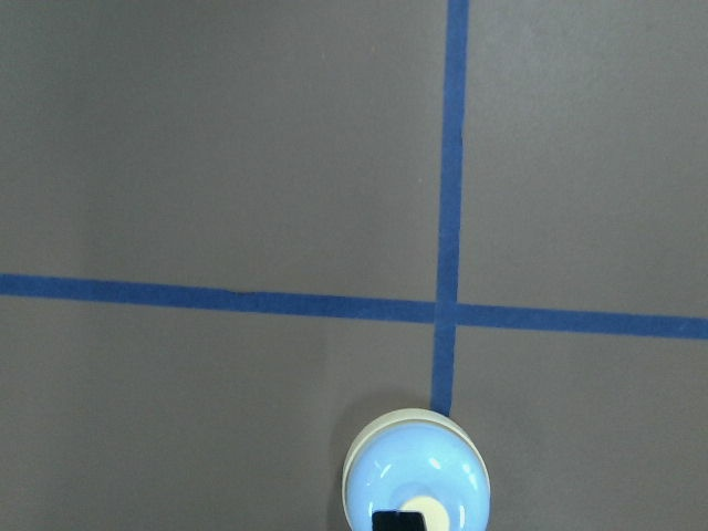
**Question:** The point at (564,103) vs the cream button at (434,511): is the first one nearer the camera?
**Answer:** no

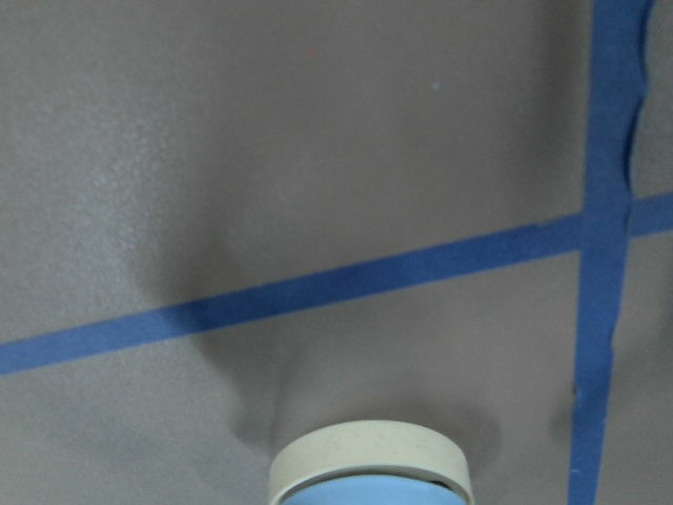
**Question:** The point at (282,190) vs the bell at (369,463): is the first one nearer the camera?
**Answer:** yes

